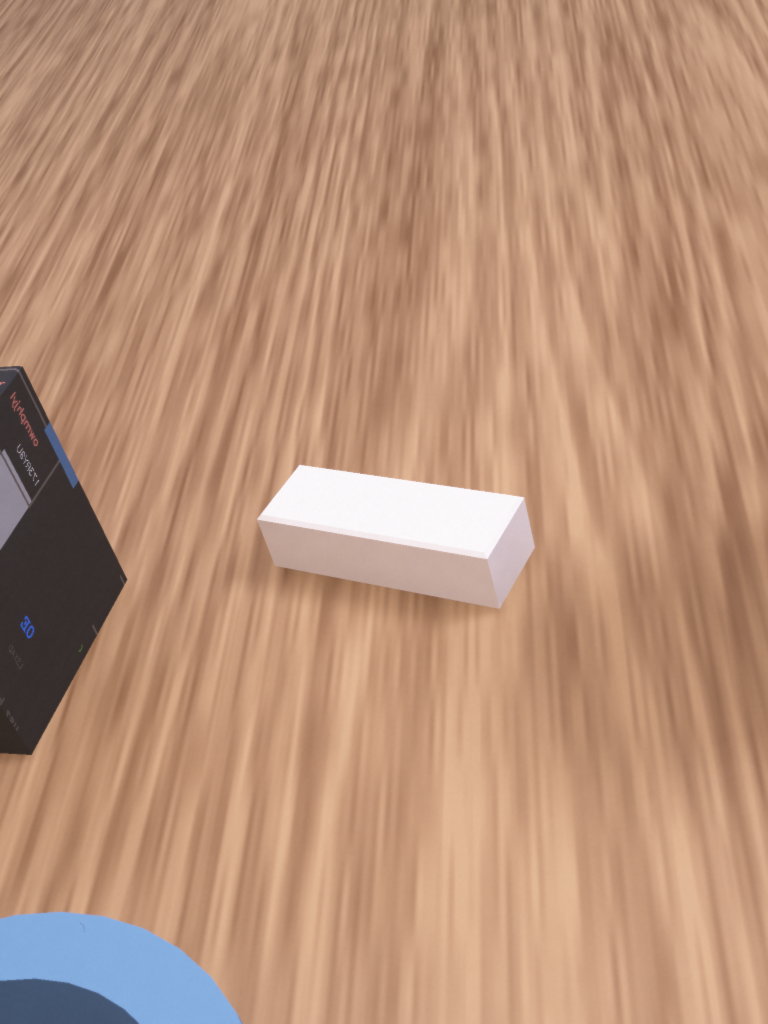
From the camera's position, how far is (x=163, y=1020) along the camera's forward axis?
0.215 meters

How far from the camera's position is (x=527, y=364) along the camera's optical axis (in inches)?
16.59

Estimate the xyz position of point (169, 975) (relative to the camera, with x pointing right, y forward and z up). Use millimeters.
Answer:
(-36, 222, -79)

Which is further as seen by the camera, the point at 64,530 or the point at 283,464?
the point at 283,464

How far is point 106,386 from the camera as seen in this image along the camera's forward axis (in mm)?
474

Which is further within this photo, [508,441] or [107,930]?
[508,441]

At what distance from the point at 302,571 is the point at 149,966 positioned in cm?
15.9

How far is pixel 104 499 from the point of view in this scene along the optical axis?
0.419 metres

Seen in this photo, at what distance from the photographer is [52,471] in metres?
0.348

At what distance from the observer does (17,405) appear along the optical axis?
13.14 inches

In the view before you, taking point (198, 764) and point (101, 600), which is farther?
point (101, 600)

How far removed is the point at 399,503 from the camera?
13.78 inches

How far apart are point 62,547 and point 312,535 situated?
0.222ft

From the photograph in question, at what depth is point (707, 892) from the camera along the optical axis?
264 millimetres

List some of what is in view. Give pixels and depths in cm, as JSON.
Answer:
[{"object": "block", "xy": [399, 534], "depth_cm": 34.0}]

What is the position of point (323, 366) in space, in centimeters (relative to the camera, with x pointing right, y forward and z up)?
(-2.1, 44.9, 5.0)

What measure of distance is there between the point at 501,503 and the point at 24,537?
0.406ft

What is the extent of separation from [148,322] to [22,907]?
0.261 m
